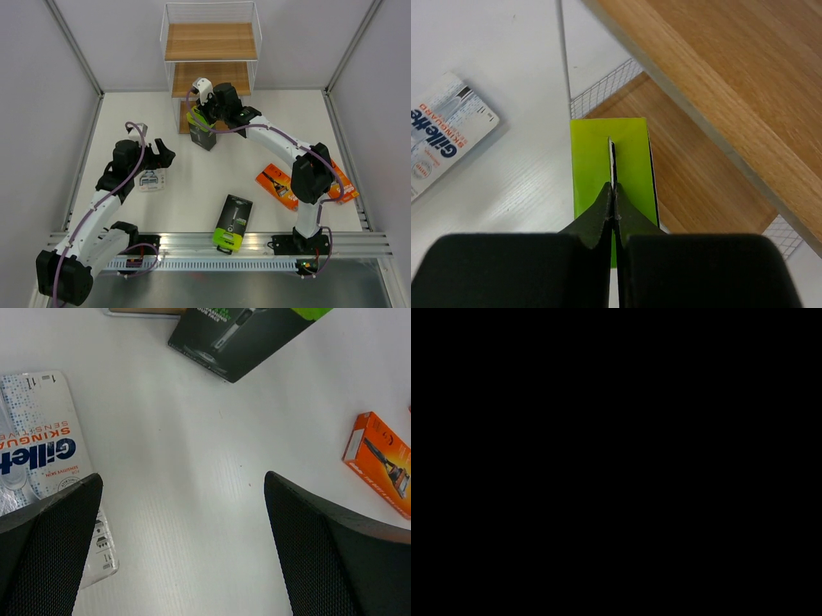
### By how much, and which way, is the held black pack at column 259, row 311 off to the side of the gripper in cm? Tell me briefly.
About 6.9 cm to the right.

### Advance the TCP 37 cm along its approach direction: would it remain short of the held black pack at column 259, row 311? Answer yes or no.
no

### Along the line the hand is pointing, how far ahead of the fingertips does the blister pack at column 12, row 448 lie in cm? Tell me briefly.
Something like 7.1 cm.

### Where is the blister pack at column 12, row 448 left-right relative to the gripper fingers, and how far in cm? Reply in plain English.
14.6 cm to the left to line up with the blister pack at column 12, row 448.

